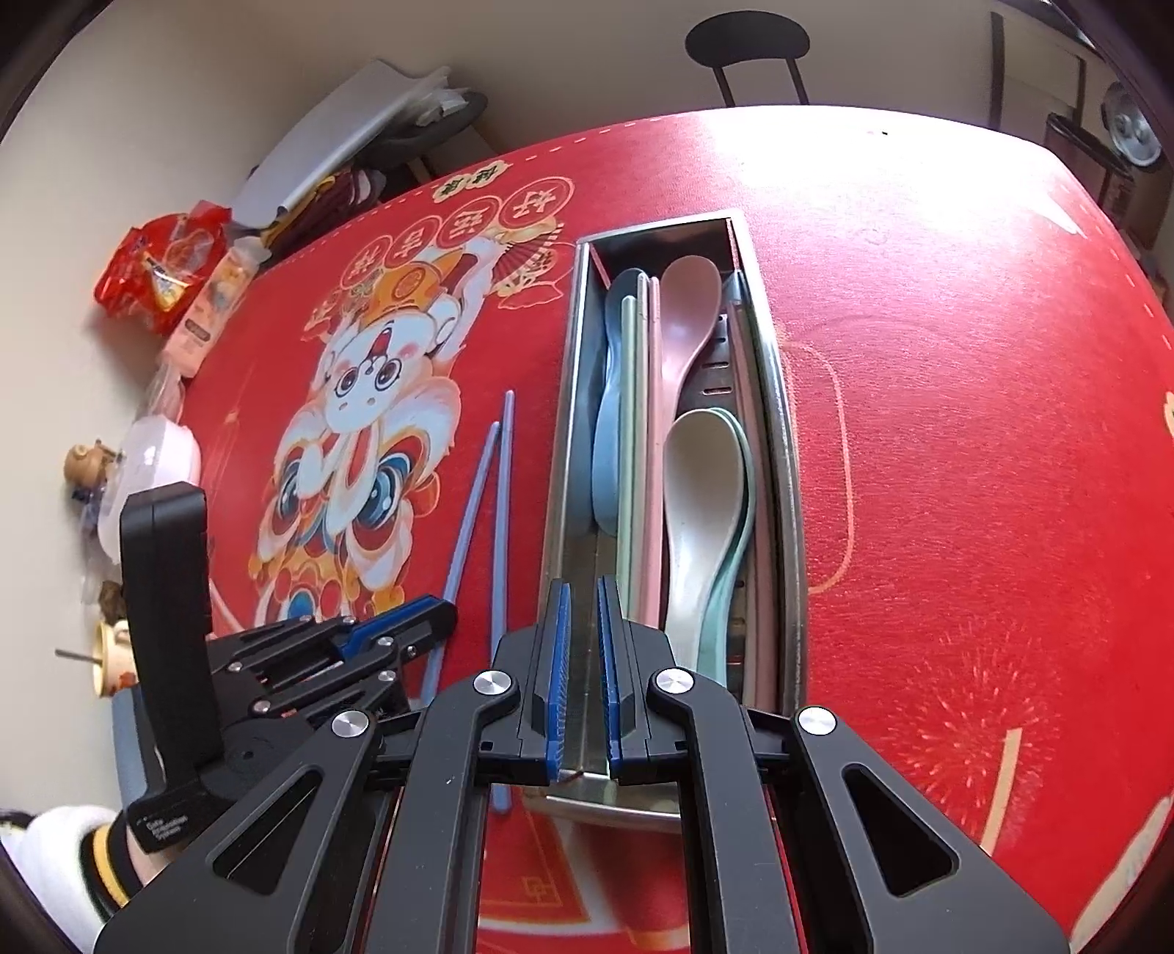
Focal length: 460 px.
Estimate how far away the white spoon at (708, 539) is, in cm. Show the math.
Actual size: about 2.7 cm
Opposite edges: (668, 539), (733, 539)
Apparent size = 733 - 668 = 65 px
Distance from the camera = focal length * actual size / apparent size = 460 * 2.7 / 65 = 19.1 cm
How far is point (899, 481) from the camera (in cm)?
16.9
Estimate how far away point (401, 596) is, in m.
0.242
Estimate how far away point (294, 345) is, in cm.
42.2
